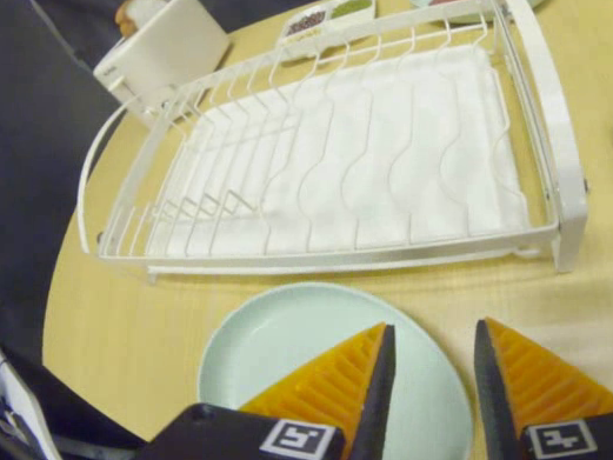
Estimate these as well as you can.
- greater camera distance (the light green plate located at (275, 345), the small divided dish located at (328, 15)): small divided dish
- extra camera distance the white toaster located at (170, 48) compared to the white dish rack located at (346, 157) (cm): 17
- camera depth of the spot at pixel (448, 90) (cm): 31
- the light green plate located at (275, 345) → the small divided dish located at (328, 15) length (cm): 53
- d(the white toaster located at (170, 48), the spot at pixel (550, 299)) (cm): 59
- camera depth of the spot at pixel (513, 352) (cm): 11
- distance the spot at pixel (448, 90) to the white dish rack located at (346, 157) (cm): 12
- camera-to-spot at pixel (550, 299) distance (cm): 19
